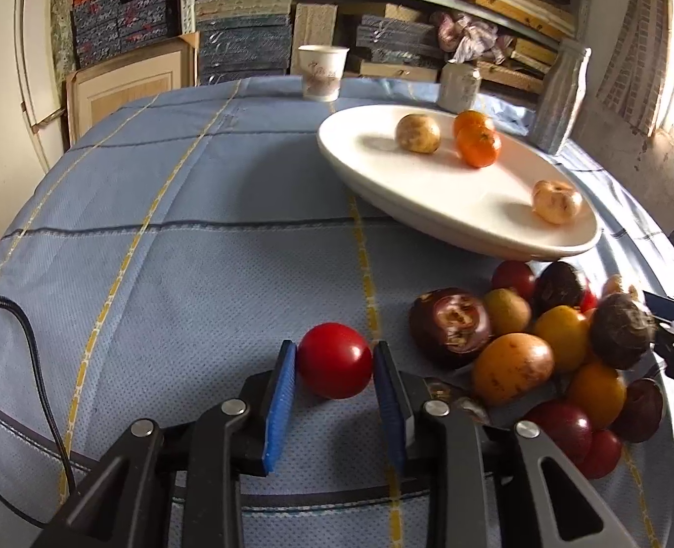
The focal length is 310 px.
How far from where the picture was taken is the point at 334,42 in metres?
1.076

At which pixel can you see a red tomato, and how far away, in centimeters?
(336,366), 11.1 centimeters

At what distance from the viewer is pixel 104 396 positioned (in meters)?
0.110

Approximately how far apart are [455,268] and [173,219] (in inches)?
7.89

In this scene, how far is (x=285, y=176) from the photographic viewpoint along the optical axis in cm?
24.3

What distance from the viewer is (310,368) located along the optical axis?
11.3 cm

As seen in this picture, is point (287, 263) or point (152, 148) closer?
point (287, 263)

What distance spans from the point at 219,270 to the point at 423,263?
0.413 feet

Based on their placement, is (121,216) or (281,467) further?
(121,216)

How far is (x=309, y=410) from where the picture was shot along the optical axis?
123 mm

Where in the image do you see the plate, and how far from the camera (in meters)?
(437, 198), 0.222 meters

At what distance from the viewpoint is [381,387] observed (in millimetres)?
100

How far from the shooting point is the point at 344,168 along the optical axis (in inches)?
6.99

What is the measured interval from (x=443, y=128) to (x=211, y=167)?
0.259 m

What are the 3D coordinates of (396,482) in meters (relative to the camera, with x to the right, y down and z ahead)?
(0.025, 0.086, 0.103)

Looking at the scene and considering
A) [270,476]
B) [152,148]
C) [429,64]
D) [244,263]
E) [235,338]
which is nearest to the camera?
[270,476]

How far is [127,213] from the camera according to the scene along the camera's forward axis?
201 mm

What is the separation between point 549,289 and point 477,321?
6.1 centimetres

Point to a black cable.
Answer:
(37, 361)

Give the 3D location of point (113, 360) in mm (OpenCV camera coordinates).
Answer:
(-118, 45, 125)
